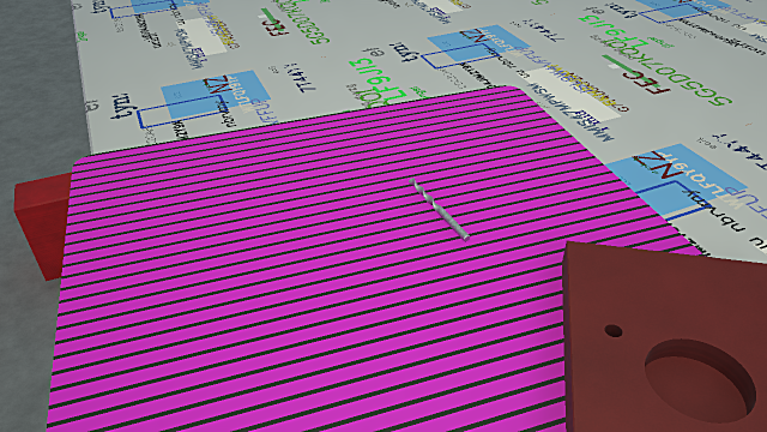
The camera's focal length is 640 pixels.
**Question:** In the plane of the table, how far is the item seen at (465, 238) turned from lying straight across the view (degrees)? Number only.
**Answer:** 63

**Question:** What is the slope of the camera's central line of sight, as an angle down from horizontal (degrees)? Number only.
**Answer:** 38

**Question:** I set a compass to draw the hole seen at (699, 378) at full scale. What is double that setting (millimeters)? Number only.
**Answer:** 44

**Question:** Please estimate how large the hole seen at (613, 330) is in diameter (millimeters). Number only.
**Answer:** 8

